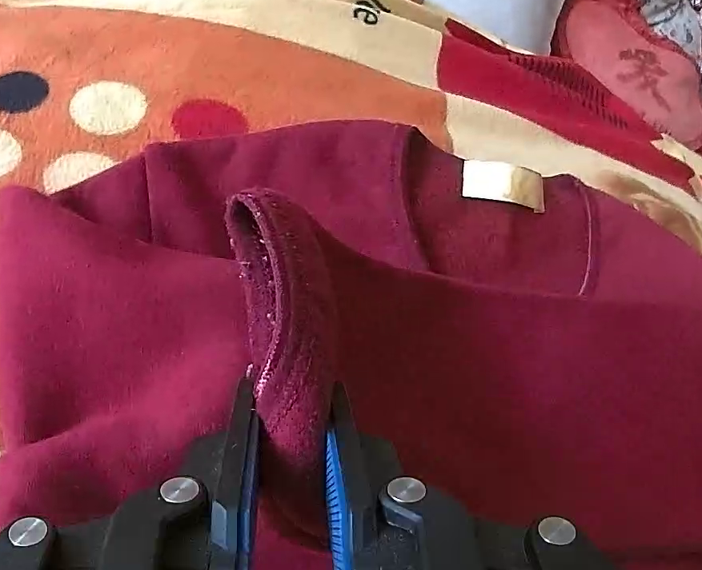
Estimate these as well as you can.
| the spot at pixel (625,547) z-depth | 0.151 m |
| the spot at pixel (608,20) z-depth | 0.714 m |
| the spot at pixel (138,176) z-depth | 0.187 m |
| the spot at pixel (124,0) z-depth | 0.245 m |
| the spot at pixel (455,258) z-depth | 0.224 m |
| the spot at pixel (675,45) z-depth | 0.751 m |
